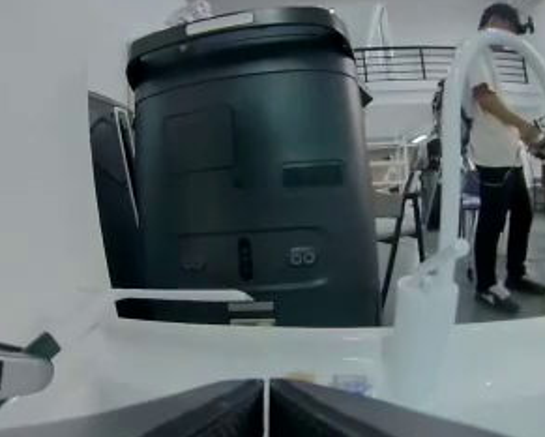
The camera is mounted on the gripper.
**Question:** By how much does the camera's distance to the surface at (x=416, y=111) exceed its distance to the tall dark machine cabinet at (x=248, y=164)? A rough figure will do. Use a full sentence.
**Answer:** The front-to-back separation from the tall dark machine cabinet at (x=248, y=164) back to the surface at (x=416, y=111) is 4.4 m.

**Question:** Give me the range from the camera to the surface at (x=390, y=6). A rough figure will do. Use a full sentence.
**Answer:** Measured from the camera, the surface at (x=390, y=6) is 4.5 m away.

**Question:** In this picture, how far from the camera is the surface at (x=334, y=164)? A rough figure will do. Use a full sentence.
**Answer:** The surface at (x=334, y=164) lies at roughly 0.5 m from the camera.

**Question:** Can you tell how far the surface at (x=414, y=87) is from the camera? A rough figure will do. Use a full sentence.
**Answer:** The estimated depth of the surface at (x=414, y=87) from the camera is 4.9 m.

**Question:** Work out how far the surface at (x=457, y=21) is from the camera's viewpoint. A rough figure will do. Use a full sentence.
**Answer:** The surface at (x=457, y=21) appears at a camera distance of 4.3 m.

